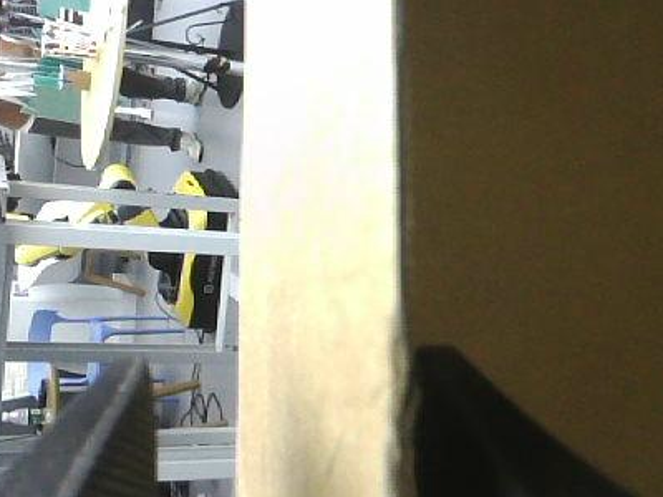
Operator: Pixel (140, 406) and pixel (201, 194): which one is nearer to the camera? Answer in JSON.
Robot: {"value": "pixel (140, 406)"}
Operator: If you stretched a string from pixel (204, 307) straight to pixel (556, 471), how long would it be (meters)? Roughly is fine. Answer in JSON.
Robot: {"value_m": 3.2}
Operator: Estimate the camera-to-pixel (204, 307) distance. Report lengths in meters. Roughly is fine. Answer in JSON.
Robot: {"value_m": 3.2}
